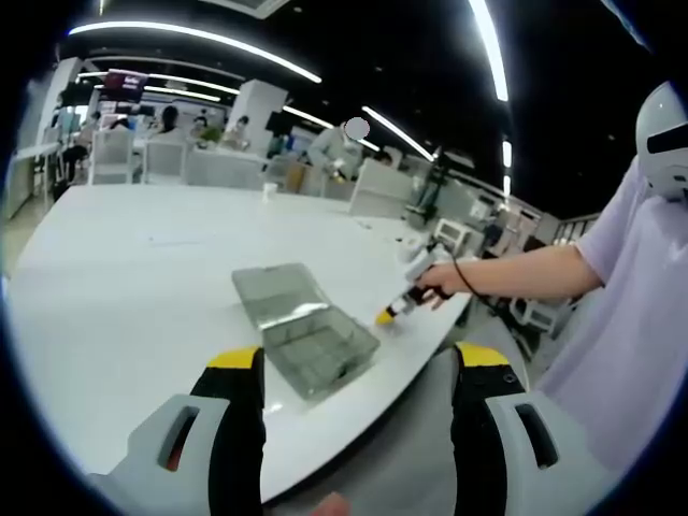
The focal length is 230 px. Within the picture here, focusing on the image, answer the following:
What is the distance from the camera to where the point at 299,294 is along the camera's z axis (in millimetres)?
420

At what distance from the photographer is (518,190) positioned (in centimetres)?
470.6

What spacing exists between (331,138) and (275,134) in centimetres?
234.1

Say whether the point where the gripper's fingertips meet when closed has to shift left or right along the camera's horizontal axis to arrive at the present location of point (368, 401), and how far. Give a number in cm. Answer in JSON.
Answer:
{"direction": "right", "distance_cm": 2.6}

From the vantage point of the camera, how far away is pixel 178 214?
0.605 meters

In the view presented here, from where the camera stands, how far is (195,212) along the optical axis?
2.206 ft

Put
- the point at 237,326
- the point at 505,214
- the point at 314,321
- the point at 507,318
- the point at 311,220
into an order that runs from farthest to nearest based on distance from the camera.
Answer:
1. the point at 505,214
2. the point at 507,318
3. the point at 311,220
4. the point at 314,321
5. the point at 237,326

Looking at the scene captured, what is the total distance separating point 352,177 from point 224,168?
99.2 centimetres

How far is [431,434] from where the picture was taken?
0.227m

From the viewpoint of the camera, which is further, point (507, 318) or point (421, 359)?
point (507, 318)

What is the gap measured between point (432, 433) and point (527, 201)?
6705mm

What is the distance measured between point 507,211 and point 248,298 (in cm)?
589.2

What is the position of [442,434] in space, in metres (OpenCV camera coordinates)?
(0.122, 0.252, 0.217)

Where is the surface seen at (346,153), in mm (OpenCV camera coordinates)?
(-50, -768, 1705)

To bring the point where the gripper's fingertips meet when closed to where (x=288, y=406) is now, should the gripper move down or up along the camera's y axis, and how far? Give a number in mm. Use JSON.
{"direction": "down", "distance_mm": 158}

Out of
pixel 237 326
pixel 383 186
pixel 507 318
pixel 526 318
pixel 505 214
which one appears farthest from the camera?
pixel 505 214

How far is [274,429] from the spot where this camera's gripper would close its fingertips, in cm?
20.8

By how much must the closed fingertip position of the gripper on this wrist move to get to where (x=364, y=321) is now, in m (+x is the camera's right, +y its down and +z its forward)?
(0.029, 0.107, 0.360)

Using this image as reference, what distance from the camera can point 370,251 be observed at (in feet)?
3.068

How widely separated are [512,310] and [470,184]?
4.293m

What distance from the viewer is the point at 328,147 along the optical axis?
1.702 metres

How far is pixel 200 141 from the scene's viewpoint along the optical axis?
7.893ft

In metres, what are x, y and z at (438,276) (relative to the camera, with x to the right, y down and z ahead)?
(0.157, 0.049, 0.401)

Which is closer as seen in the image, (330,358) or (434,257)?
(330,358)

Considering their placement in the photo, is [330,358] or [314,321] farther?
[314,321]

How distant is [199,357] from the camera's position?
0.811ft

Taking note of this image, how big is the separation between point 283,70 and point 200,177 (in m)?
4.337
